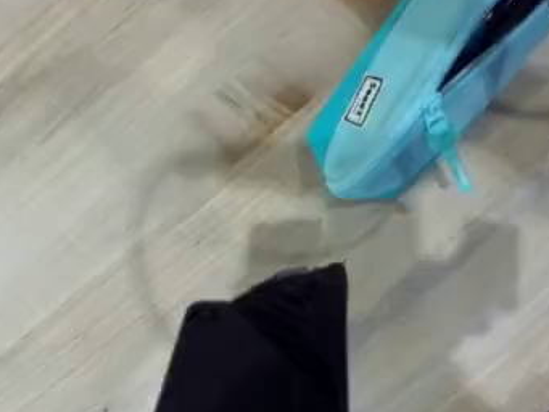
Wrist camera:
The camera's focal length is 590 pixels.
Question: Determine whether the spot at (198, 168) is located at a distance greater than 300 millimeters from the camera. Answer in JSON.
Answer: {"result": true}

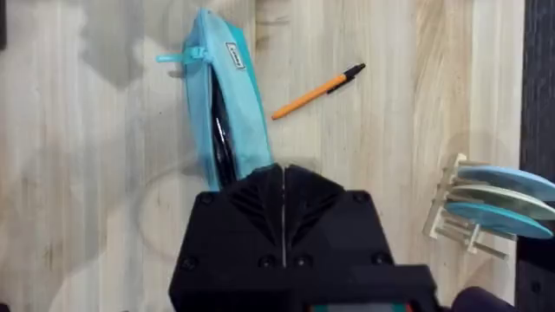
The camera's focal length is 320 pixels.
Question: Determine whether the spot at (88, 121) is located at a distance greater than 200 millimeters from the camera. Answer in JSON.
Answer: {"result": true}

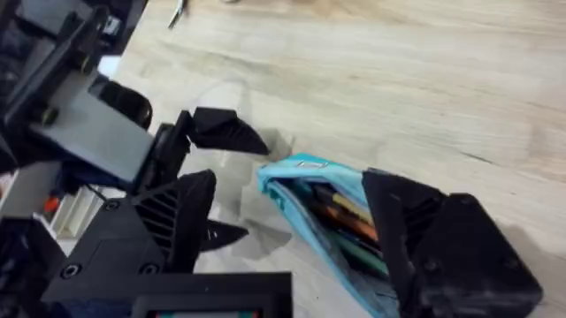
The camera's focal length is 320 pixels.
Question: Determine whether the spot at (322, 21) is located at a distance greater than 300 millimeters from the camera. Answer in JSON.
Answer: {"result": true}

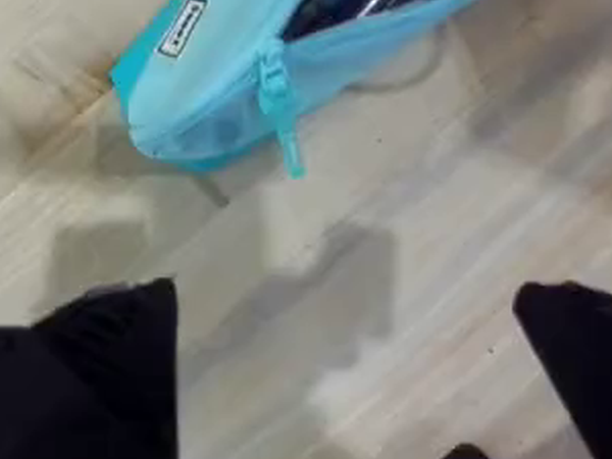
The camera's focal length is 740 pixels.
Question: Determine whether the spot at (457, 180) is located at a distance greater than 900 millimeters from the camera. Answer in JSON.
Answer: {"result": false}

